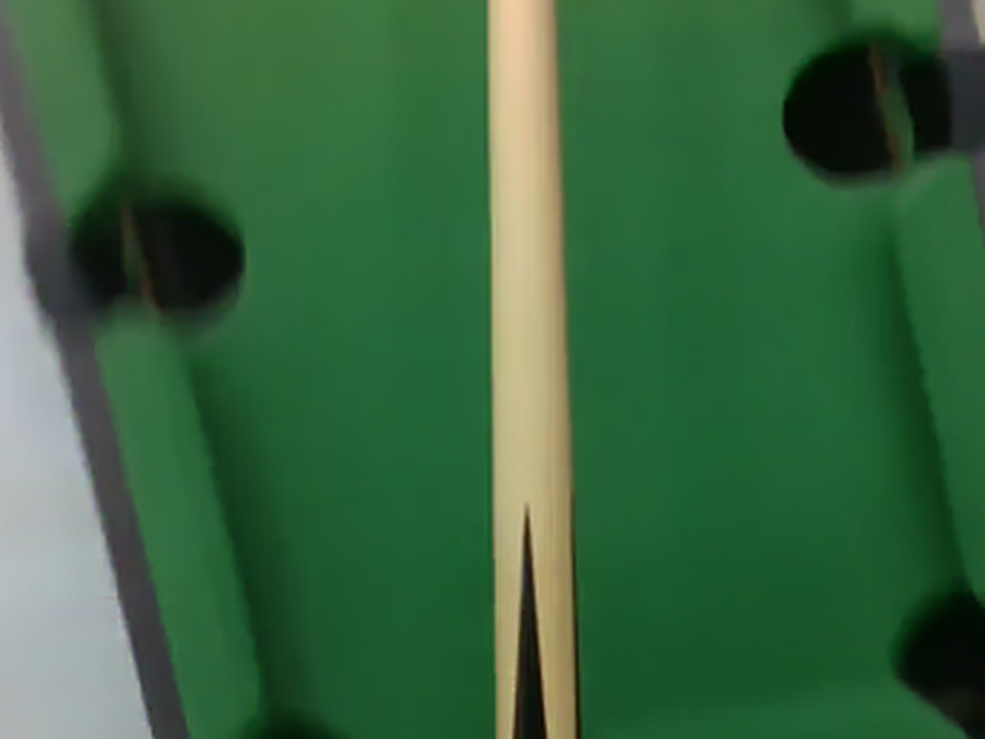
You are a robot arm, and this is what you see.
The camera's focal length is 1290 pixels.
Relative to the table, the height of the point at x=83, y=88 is 70 millimeters.
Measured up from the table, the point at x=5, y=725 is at 0 millimeters.
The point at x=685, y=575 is 58 millimeters above the table.
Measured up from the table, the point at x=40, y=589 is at 0 millimeters.
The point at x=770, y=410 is 57 millimeters above the table.
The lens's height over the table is 384 millimeters.
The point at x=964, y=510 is 66 millimeters above the table.
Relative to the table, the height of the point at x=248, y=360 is 58 millimeters.
